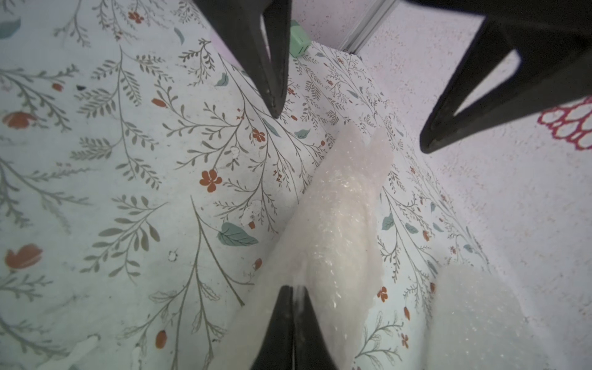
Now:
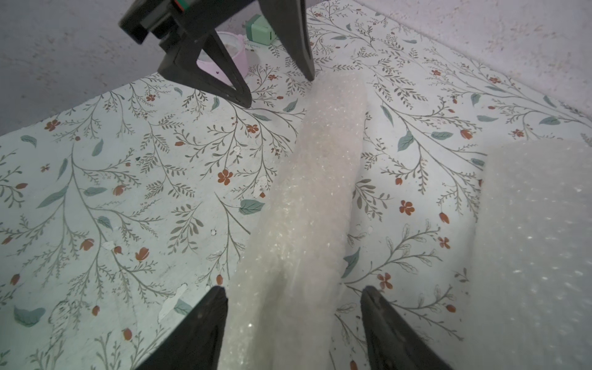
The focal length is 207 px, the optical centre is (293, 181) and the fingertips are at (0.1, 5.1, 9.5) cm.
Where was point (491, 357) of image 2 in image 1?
out of view
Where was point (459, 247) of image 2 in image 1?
[414, 348]
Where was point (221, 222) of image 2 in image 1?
[188, 244]
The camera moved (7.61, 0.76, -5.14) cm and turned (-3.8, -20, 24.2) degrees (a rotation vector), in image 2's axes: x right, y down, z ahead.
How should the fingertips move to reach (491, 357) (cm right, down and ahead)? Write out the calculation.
Match in image 1: out of view, so can't triangulate
Depth: about 13.4 cm
Right of the camera: about 12.8 cm
Down from the camera: about 10.7 cm
Offset = (right, down, depth) - fingertips = (12.8, 10.7, 13.4) - (0.1, 5.1, 9.5) = (12.7, 5.6, 3.9) cm
If I closed now, would that point be between the fingertips? no
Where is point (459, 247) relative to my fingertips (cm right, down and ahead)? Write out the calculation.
Match in image 1: (414, 348)
Lens distortion: small
Without the rotation = (414, 348) rotated by (3.8, 20, -24.2) degrees = (619, 287)
Parallax in x = 619 - 459 = 160 px
Pixels from centre = 619 - 293 = 326 px
Depth = (focal length * move right - pixels from centre * move ahead) / parallax = (207 * 7.61 - 326 * (-5.14)) / 160 = (1575.27 - (-1675.64)) / 160 = 3250.91 / 160 = 20.3 cm
Right of the camera: about 16.3 cm
Down from the camera: about 6.1 cm
Offset = (right, down, depth) - fingertips = (16.3, 6.1, 20.3) - (0.1, 5.1, 9.5) = (16.2, 1.0, 10.8) cm
If I closed now, would that point be between the fingertips? no
